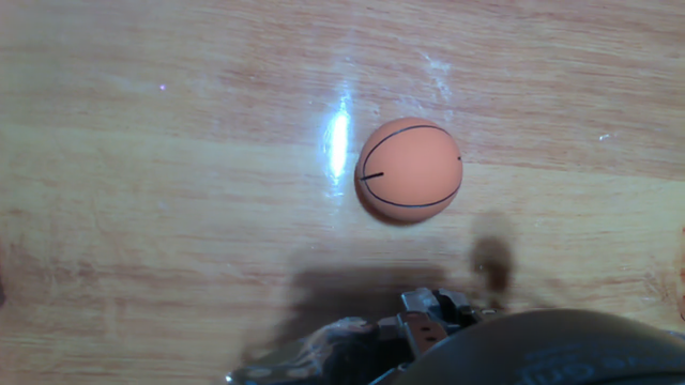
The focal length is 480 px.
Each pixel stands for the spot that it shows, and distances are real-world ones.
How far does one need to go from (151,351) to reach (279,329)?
0.263 ft

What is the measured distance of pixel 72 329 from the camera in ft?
0.988

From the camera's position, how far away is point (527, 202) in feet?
1.034

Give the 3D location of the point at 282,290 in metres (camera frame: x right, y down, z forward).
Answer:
(-0.043, 0.060, 0.307)

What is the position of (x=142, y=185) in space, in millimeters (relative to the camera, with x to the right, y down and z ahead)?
(-129, -6, 304)

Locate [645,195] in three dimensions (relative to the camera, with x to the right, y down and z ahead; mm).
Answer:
(194, 0, 319)

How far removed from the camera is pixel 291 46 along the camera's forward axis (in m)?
0.310

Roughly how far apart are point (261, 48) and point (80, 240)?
16.4 cm

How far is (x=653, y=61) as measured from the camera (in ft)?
1.051

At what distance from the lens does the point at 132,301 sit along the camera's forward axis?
30.3cm

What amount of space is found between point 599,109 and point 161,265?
299 millimetres

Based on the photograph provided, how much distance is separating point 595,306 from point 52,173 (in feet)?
1.162

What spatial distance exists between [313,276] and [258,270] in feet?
0.114

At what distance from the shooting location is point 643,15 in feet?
1.052

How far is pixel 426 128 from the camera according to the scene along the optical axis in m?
0.262

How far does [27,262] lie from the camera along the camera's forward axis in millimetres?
300

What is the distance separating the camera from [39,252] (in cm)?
30.0

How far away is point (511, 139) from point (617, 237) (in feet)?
0.310
